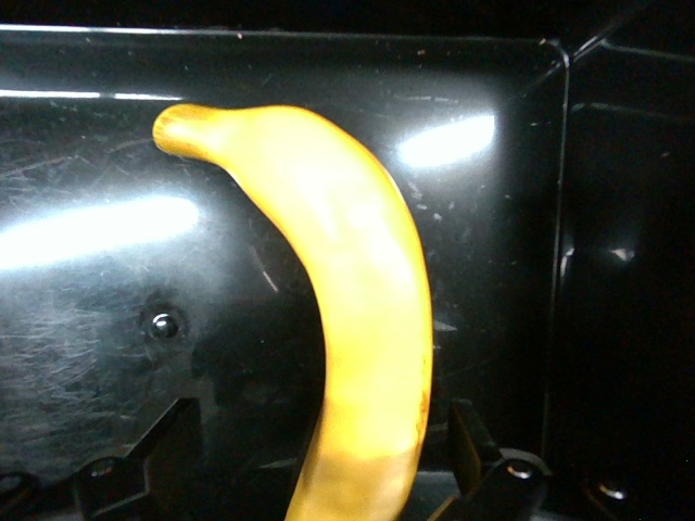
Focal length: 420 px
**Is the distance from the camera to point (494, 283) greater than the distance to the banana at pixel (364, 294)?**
yes

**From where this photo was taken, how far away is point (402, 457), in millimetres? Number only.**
122

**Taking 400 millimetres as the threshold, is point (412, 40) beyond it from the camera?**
no

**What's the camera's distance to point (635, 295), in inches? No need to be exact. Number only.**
5

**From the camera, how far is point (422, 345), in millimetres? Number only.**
121

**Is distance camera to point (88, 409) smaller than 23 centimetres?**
yes

